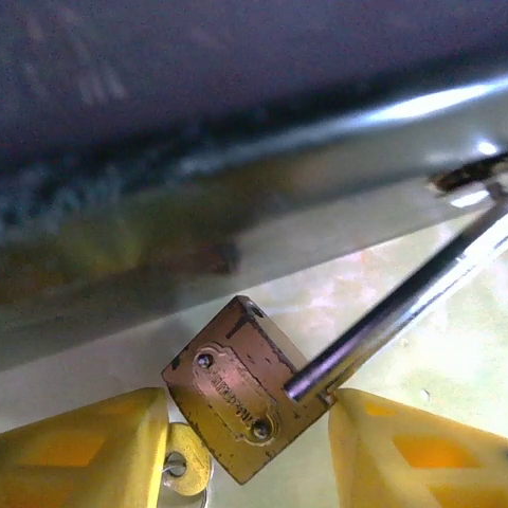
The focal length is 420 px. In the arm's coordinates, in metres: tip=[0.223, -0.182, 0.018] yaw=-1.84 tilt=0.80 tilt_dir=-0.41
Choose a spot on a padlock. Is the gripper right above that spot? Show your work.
Padlock: at (239, 389)
Where the gripper would land: (247, 383)
Error right in the image ≈ -0.003 m
Error up in the image ≈ -0.001 m
Image right, in the arm's axes = (cos(yaw), sin(yaw)) = (cos(-1.84), sin(-1.84)) = (-0.266, -0.964)
Image up, in the arm's axes = (-sin(yaw), cos(yaw)) = (0.964, -0.266)
Move = error right × image right + error up × image up = -0.003 × (-0.266, -0.964) + (-0.001) × (0.964, -0.266) = (0.000, 0.003) m
Target = tip + move = (0.223, -0.182) + (0.000, 0.003) = (0.223, -0.179) m
Distance to move = √(0.000² + 0.003²) = 0.003 m
Lined up (within 0.02 m)? 0.003 < 0.02, so yes
